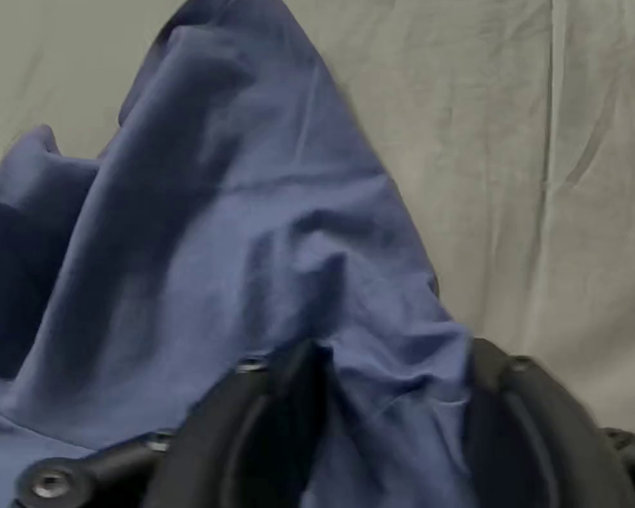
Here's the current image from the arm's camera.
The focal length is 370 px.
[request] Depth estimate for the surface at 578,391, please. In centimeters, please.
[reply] 9.7
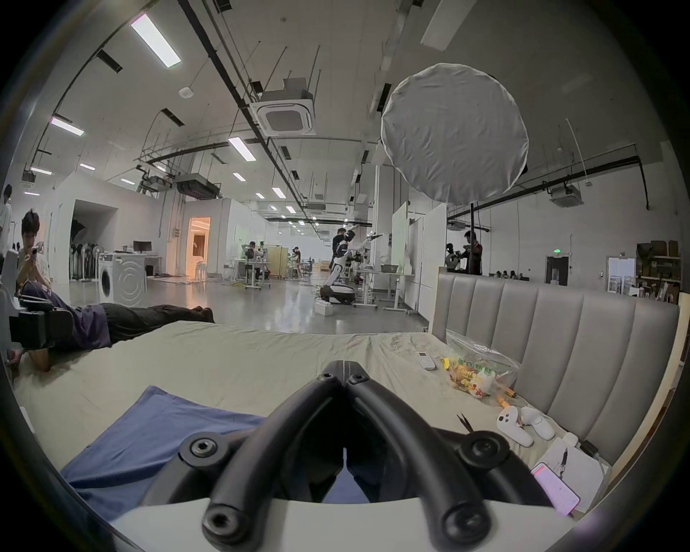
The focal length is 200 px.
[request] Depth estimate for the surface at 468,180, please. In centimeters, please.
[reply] 93.0
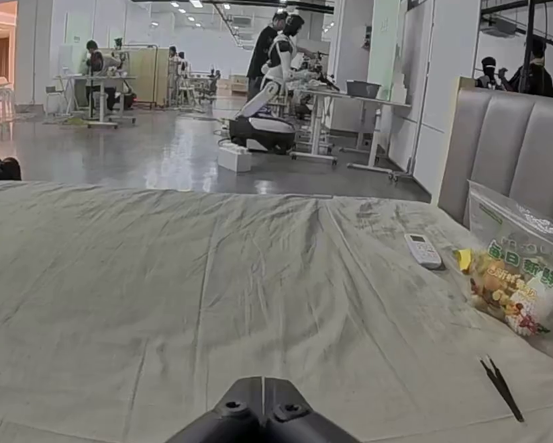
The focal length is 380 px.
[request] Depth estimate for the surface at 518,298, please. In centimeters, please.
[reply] 46.9
